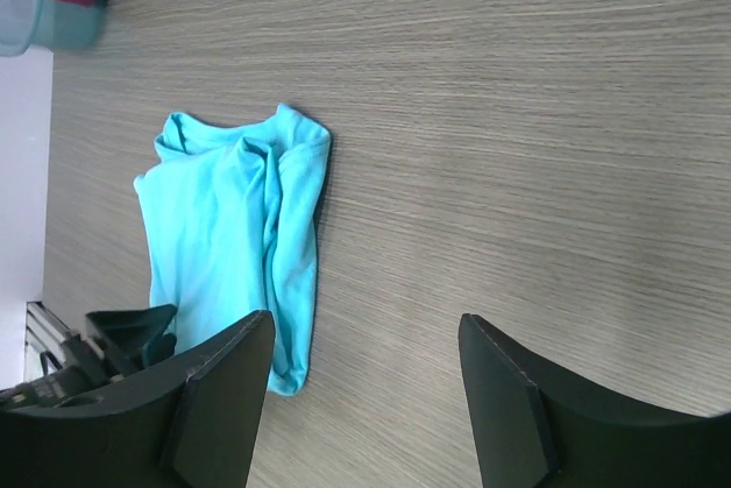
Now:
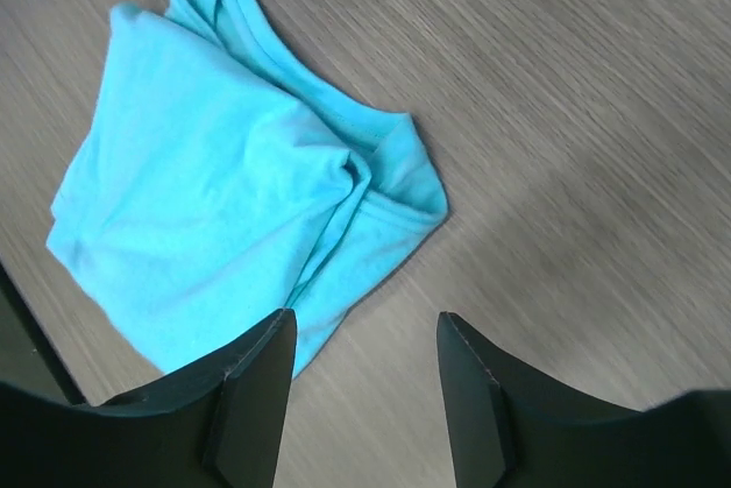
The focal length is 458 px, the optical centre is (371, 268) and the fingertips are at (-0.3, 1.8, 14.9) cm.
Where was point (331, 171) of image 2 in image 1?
[243, 158]
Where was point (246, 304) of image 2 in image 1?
[241, 278]
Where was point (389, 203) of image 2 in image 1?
[289, 151]
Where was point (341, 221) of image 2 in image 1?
[272, 187]
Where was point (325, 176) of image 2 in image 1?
[244, 164]
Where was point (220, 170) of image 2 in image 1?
[210, 220]
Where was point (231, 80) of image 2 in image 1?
[191, 163]
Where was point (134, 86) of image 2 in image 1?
[158, 214]
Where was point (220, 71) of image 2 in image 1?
[186, 163]
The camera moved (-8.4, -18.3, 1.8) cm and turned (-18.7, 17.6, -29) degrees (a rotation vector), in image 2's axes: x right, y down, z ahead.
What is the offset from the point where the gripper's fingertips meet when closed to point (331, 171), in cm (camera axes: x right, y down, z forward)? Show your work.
In image 1: (243, 158)
Lens distortion: small
Without the rotation = (243, 158) rotated by (18.7, -17.6, 29) degrees = (179, -157)
Shift in y = -157 - 171 = -328 px
Pixels from centre = -157 - 268 = -425 px
Depth = (focal length * move down - pixels from centre * move ahead) / shift = (458 * (-18.3) - (-425) * 1.8) / (-328) = (-8381.4 - (-765)) / (-328) = -7616.4 / (-328) = 23.2 cm
Right of the camera = (x - centre x) * depth / focal length = (331 - 371) * 23.2 / 458 = -2.0 cm
Down from the camera = (y - centre y) * depth / focal length = (171 - 268) * 23.2 / 458 = -4.9 cm
Offset = (right, down, depth) - fingertips = (-2.0, -4.9, 23.2) - (-0.3, 1.8, 14.9) = (-1.7, -6.7, 8.3) cm
Would the fingertips close on that exact spot? no
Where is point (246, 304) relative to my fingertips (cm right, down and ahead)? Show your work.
In image 1: (241, 278)
Lens distortion: small
Without the rotation = (241, 278) rotated by (18.7, -17.6, 29) degrees = (114, -4)
Shift in y = -4 - 304 = -308 px
Pixels from centre = -4 - 268 = -272 px
Depth = (focal length * move down - pixels from centre * move ahead) / shift = (458 * (-18.3) - (-272) * 1.8) / (-308) = (-8381.4 - (-489.6)) / (-308) = -7891.8 / (-308) = 25.6 cm
Right of the camera = (x - centre x) * depth / focal length = (246 - 371) * 25.6 / 458 = -7.0 cm
Down from the camera = (y - centre y) * depth / focal length = (304 - 268) * 25.6 / 458 = 2.0 cm
Offset = (right, down, depth) - fingertips = (-7.0, 2.0, 25.6) - (-0.3, 1.8, 14.9) = (-6.7, 0.2, 10.7) cm
Would the fingertips close on that exact spot? no
